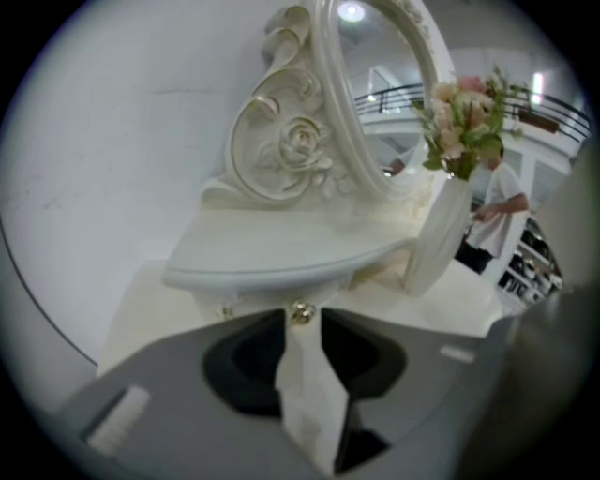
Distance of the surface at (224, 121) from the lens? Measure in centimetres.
~13.4 centimetres

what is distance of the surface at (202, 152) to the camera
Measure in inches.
~5.6 inches

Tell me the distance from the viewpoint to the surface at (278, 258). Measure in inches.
~3.6 inches

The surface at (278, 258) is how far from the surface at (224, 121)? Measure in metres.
~0.187 metres

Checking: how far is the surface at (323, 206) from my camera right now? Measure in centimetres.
~23.1 centimetres

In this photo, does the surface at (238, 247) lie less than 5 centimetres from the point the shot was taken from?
no

